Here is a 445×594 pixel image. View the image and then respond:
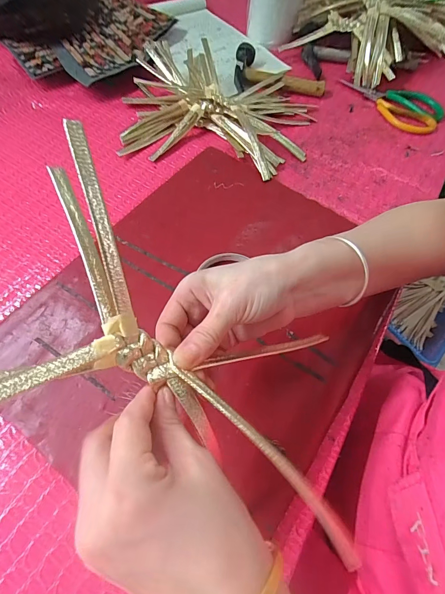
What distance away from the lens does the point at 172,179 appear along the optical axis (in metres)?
0.437

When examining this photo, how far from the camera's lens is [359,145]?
515 mm

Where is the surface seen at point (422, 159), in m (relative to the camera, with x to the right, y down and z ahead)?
(0.306, -0.211, 0.502)

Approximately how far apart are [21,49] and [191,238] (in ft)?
1.452

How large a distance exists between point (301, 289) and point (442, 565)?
201 millimetres

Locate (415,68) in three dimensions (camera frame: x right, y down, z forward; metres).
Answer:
(0.349, -0.413, 0.592)

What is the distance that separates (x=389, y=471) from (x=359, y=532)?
69 millimetres

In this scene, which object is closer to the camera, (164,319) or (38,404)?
(164,319)

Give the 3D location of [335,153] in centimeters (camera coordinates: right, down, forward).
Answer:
(17.1, -21.7, 49.8)

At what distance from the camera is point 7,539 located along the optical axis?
0.256 m

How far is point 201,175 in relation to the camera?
43.4 centimetres

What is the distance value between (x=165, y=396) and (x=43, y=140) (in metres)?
0.470

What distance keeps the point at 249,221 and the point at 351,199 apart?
16.6cm

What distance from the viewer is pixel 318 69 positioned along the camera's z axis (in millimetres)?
585

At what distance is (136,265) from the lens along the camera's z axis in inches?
14.16

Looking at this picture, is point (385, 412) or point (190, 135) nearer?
point (385, 412)

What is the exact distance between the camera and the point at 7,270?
14.63 inches

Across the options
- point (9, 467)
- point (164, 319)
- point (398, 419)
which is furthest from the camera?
point (398, 419)

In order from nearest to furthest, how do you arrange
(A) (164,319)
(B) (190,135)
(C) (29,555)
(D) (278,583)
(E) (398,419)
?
(D) (278,583) → (A) (164,319) → (C) (29,555) → (E) (398,419) → (B) (190,135)

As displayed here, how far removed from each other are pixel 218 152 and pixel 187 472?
422mm

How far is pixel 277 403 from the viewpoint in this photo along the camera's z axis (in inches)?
11.40

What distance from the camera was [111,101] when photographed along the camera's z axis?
0.523 m

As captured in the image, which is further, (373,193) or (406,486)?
(373,193)
